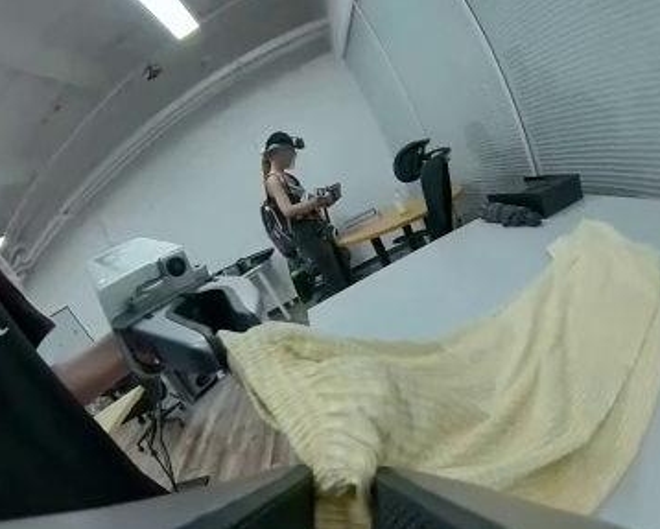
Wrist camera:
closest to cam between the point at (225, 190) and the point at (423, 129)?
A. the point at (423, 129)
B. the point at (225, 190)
A.
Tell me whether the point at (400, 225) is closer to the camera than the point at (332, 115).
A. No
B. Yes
B.
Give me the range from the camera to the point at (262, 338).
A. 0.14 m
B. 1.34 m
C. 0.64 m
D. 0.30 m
A.
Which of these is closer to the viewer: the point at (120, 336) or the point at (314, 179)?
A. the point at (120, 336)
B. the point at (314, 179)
A.
